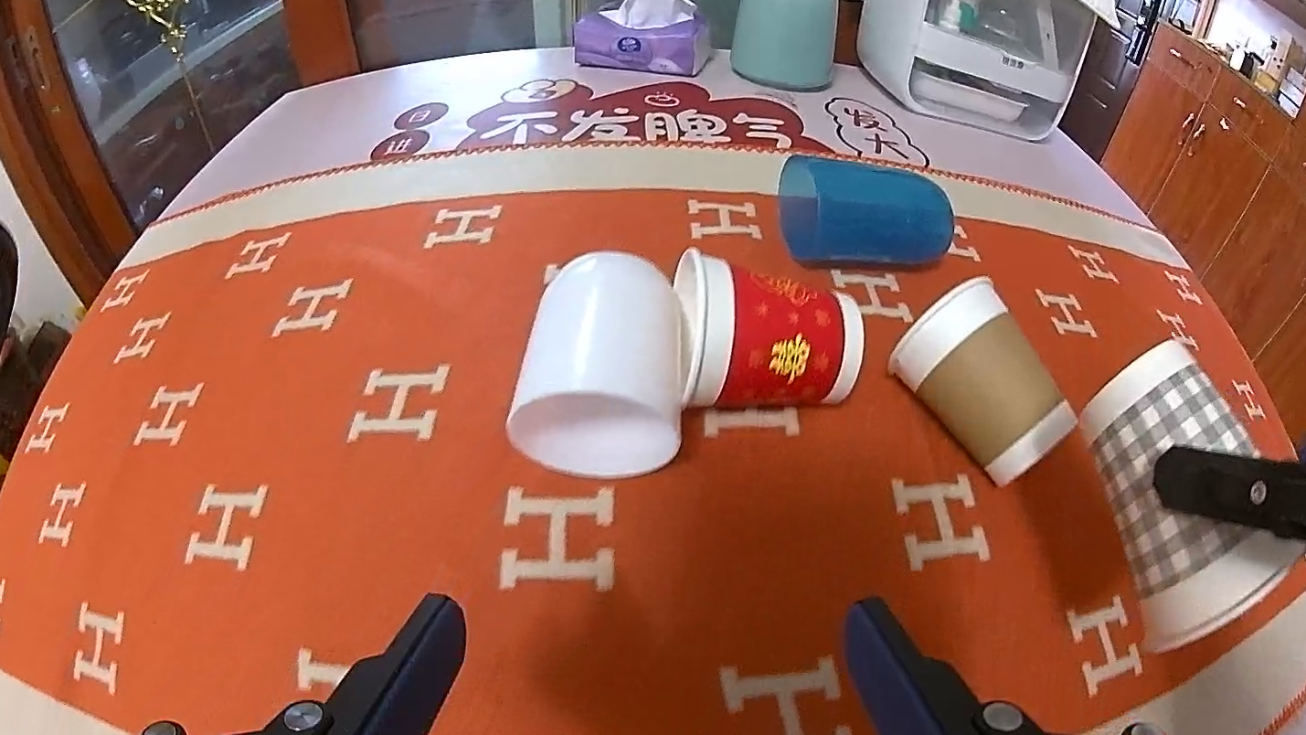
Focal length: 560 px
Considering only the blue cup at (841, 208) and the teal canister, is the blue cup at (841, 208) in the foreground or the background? the foreground
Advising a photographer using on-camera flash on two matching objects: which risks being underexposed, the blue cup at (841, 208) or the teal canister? the teal canister
